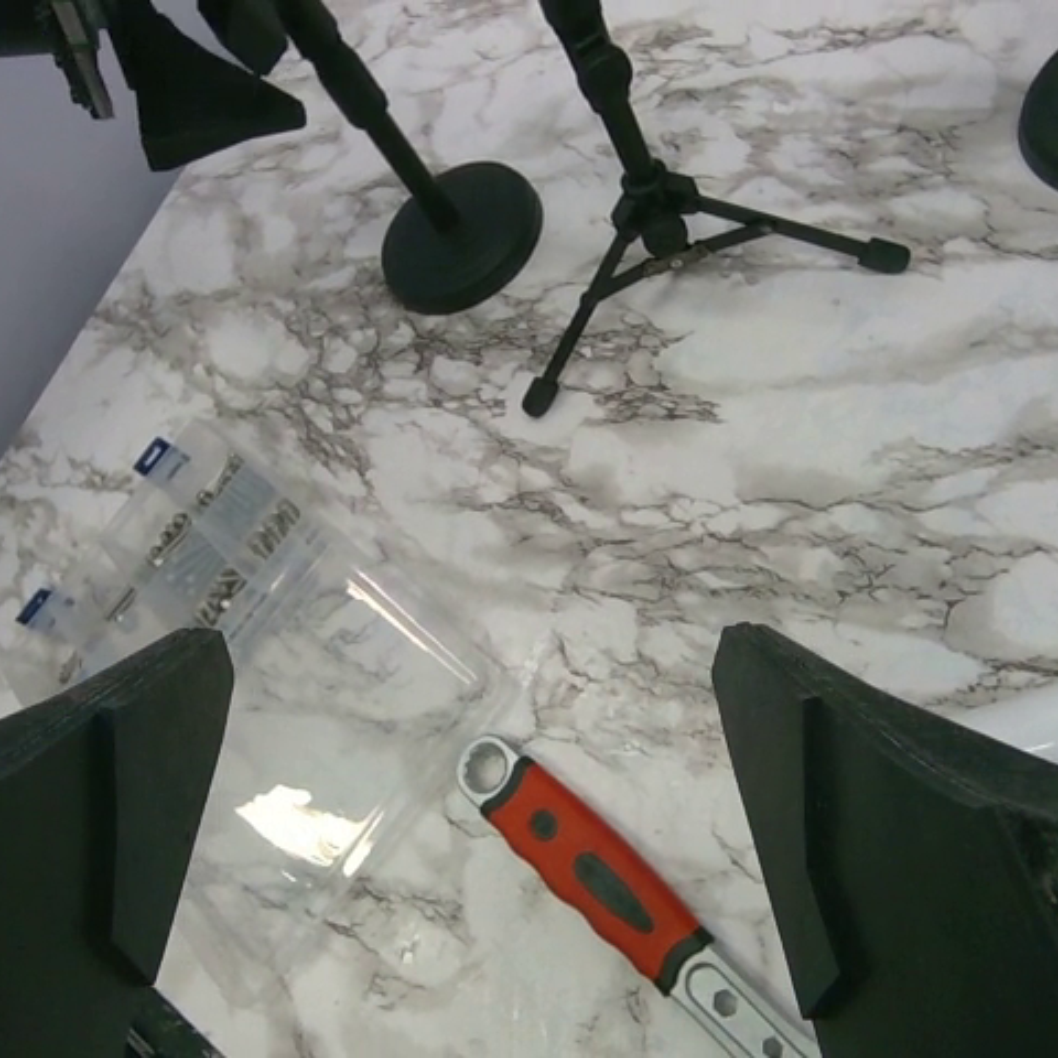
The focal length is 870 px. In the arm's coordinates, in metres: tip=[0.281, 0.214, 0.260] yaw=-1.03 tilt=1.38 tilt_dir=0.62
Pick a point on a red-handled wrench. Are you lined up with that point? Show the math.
Red-handled wrench: at (596, 871)
Where the gripper would land if lowered vertically: (747, 841)
Gap right in the image ≈ -0.059 m
Gap up in the image ≈ -0.009 m
Image right, in the arm's axes = (cos(yaw), sin(yaw)) = (cos(-1.03), sin(-1.03)) = (0.515, -0.857)
Image up, in the arm's axes = (-sin(yaw), cos(yaw)) = (0.857, 0.515)
Move = gap right × image right + gap up × image up = -0.059 × (0.515, -0.857) + (-0.009) × (0.857, 0.515) = (-0.038, 0.046) m
New position = tip + move = (0.281, 0.214) + (-0.038, 0.046) = (0.243, 0.260) m
Distance to move = √((-0.038)² + 0.046²) = 0.060 m
Lined up (within 0.02 m)? 0.060 ≥ 0.02, so no
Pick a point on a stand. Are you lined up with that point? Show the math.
Stand: at (660, 197)
Where the gripper would land if lowered vertically: (747, 841)
Gap right in the image ≈ 0.015 m, after correcting for the viewing angle (in raw pixels, the point is left of the landing spot)
Gap up in the image ≈ 0.281 m
Image right, in the arm's axes = (cos(yaw), sin(yaw)) = (cos(-1.03), sin(-1.03)) = (0.515, -0.857)
Image up, in the arm's axes = (-sin(yaw), cos(yaw)) = (0.857, 0.515)
Move = gap right × image right + gap up × image up = 0.015 × (0.515, -0.857) + 0.281 × (0.857, 0.515) = (0.249, 0.132) m
New position = tip + move = (0.281, 0.214) + (0.249, 0.132) = (0.530, 0.346) m
Distance to move = √(0.249² + 0.132²) = 0.282 m
Lined up (within 0.02 m)? 0.282 ≥ 0.02, so no
